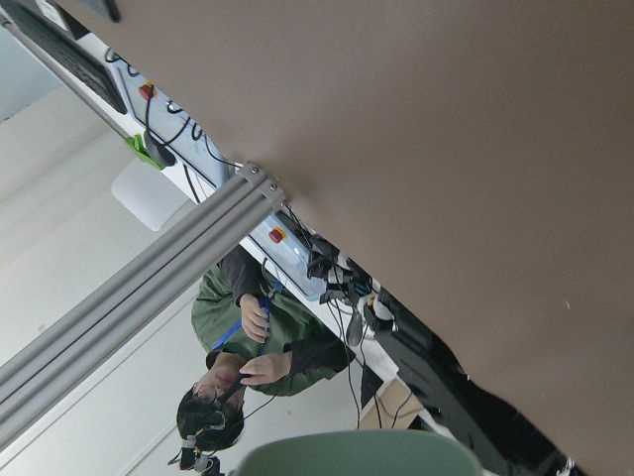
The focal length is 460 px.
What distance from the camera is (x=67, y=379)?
506mm

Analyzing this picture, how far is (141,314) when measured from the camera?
543mm

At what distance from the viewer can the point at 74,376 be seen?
0.509 m
